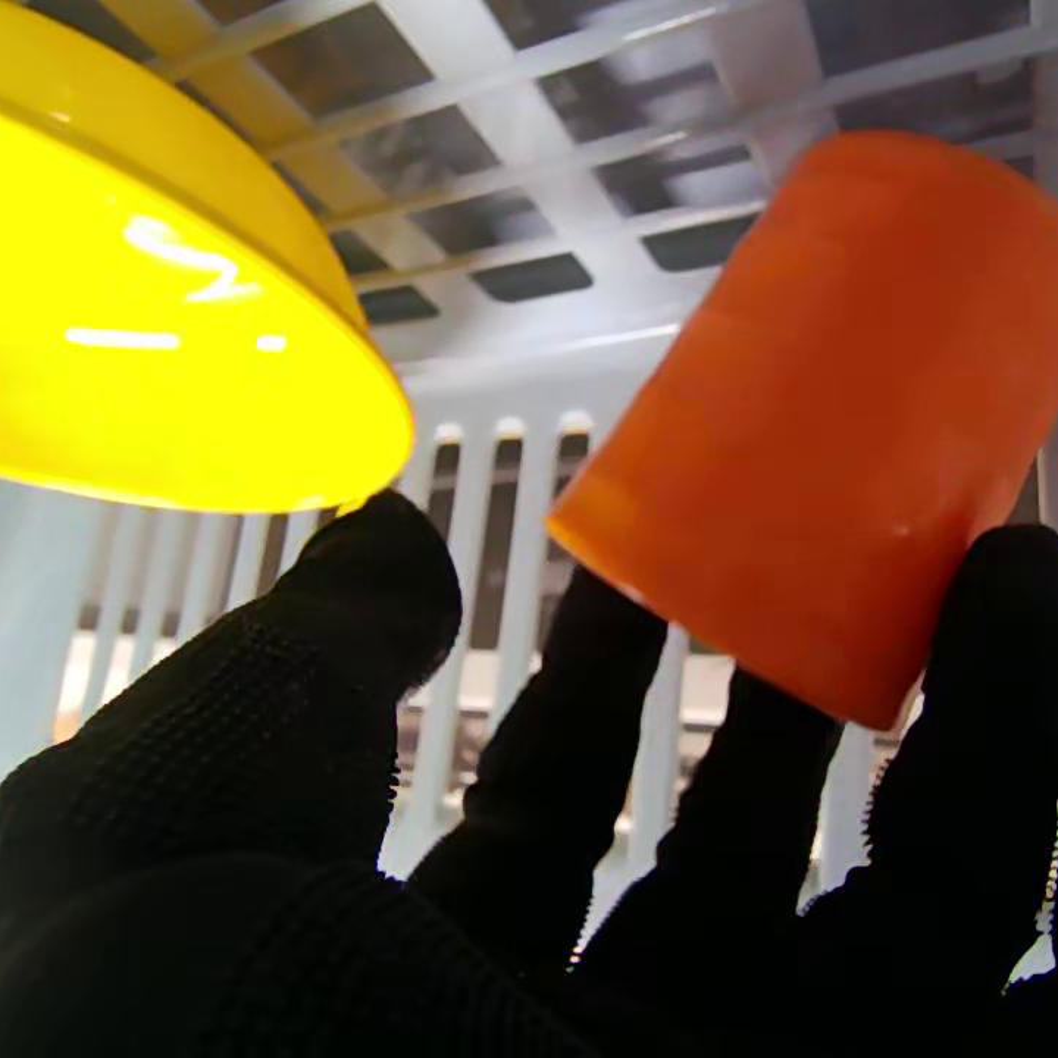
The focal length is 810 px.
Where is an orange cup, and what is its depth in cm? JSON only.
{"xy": [841, 415], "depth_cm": 10.6}
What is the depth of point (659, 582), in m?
0.105
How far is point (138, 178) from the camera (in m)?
0.101
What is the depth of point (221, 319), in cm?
18.3
